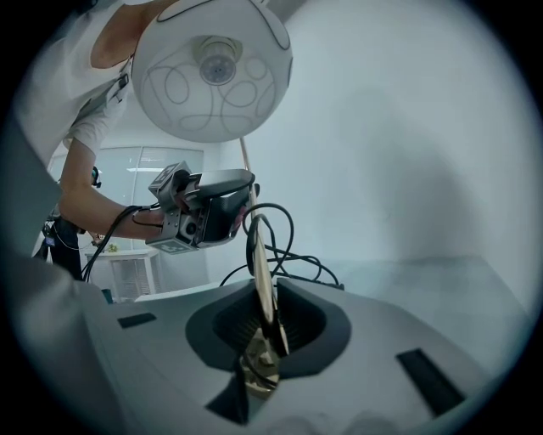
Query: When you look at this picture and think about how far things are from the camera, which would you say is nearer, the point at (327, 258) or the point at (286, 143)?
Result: the point at (327, 258)
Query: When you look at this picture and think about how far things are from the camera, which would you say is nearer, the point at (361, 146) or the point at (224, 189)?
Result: the point at (224, 189)
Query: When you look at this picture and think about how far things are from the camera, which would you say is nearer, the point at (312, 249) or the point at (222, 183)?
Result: the point at (222, 183)
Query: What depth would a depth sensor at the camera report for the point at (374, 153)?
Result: 0.281 m
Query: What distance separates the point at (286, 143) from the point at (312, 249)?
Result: 0.522 m
